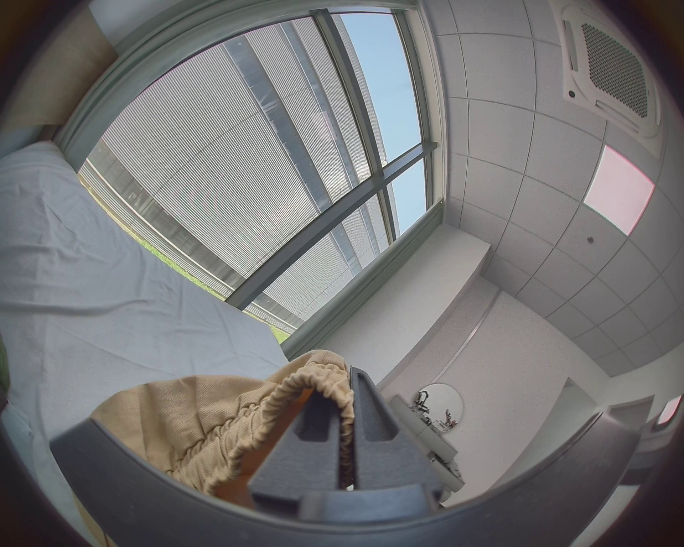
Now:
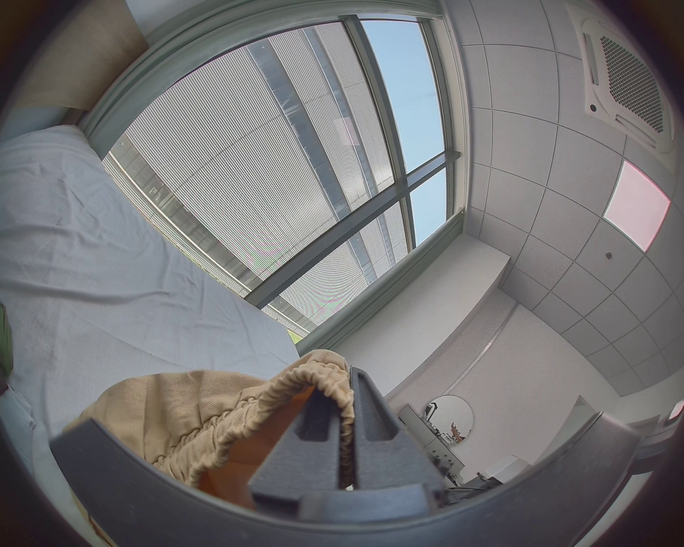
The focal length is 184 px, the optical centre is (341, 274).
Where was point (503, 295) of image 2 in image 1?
[485, 282]
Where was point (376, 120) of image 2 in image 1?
[354, 114]
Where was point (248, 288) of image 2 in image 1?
[232, 289]
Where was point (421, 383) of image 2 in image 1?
[410, 372]
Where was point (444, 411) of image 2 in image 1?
[434, 399]
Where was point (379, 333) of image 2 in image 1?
[366, 325]
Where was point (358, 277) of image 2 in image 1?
[343, 270]
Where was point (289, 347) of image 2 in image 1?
[274, 346]
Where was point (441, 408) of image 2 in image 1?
[431, 396]
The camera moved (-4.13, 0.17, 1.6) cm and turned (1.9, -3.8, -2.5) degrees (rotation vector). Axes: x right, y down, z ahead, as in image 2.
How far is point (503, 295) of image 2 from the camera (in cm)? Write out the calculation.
Match in image 1: (485, 282)
Lens distortion: too large to triangulate
Depth ≈ 222.5 cm
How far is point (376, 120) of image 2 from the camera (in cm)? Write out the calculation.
Match in image 1: (354, 114)
Lens distortion: too large to triangulate
Depth ≈ 116.4 cm
